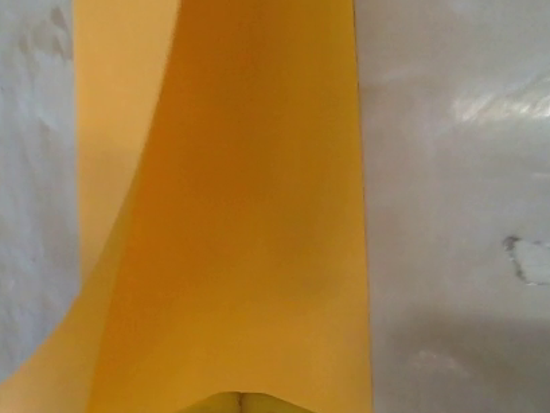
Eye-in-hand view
1. Camera distance of the spot at pixel <66, 127> in inches?
8 inches
2. i need the depth for the spot at pixel <362, 292>
Use inches.
4 inches
3. Measure the straight-line distance from the spot at pixel <299, 35> to the spot at pixel <455, 359>. Use inches.
3 inches
4. What's the distance to the spot at pixel <408, 170> from the camera position in inches?
4 inches
5. Please tell me the depth of the spot at pixel <425, 199> as seen from the camera. Use inches.
4 inches
